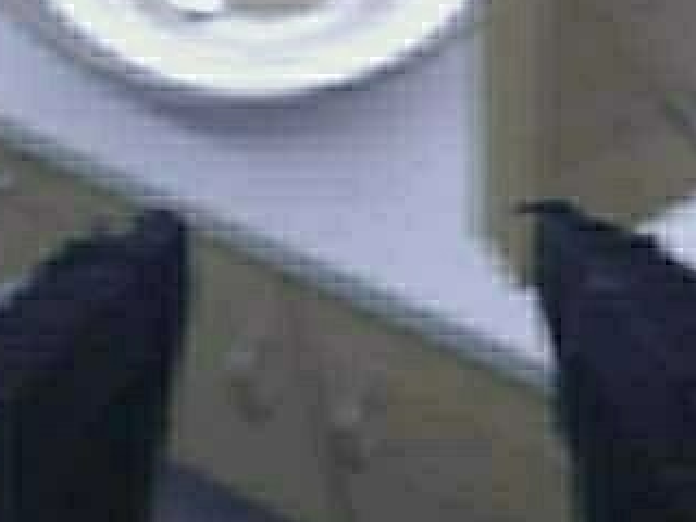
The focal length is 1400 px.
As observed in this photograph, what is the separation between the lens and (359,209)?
0.641 m

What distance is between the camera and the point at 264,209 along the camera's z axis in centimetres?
64.4

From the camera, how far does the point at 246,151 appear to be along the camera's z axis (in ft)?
2.158

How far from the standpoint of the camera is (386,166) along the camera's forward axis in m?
0.650
